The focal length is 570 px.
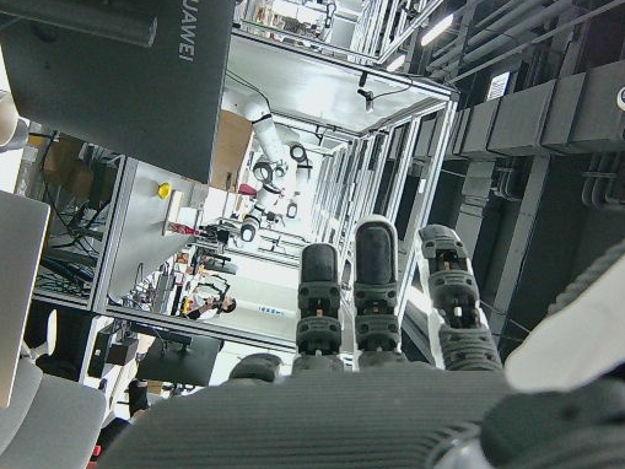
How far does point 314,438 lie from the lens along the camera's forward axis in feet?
0.316

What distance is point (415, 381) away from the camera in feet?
0.359

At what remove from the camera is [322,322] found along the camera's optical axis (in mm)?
211

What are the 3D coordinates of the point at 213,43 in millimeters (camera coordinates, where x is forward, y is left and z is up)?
(725, 126, 242)

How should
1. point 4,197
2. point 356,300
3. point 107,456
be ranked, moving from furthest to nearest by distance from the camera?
1. point 4,197
2. point 356,300
3. point 107,456

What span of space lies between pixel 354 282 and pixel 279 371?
55 mm

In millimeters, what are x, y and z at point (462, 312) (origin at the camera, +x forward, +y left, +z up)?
(193, -51, -27)

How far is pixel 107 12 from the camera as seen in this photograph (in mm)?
682

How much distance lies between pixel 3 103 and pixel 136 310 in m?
1.172

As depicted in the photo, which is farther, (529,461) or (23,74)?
(23,74)

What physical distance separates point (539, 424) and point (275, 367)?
10.9 cm

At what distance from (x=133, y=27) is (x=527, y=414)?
0.715 m

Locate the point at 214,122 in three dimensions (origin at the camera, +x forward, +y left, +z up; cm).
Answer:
(82.7, 14.1, 16.2)

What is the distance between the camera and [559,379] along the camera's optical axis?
0.294 feet

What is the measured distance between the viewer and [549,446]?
7.6cm

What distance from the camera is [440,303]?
0.198m

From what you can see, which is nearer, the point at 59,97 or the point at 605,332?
the point at 605,332

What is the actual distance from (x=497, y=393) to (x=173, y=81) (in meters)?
0.757

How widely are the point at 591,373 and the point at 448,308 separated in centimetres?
10.7

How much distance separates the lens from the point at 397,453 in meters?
0.092

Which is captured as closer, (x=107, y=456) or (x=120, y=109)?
(x=107, y=456)

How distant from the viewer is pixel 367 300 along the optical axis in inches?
8.75

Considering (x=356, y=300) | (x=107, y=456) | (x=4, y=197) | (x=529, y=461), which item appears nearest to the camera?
(x=529, y=461)
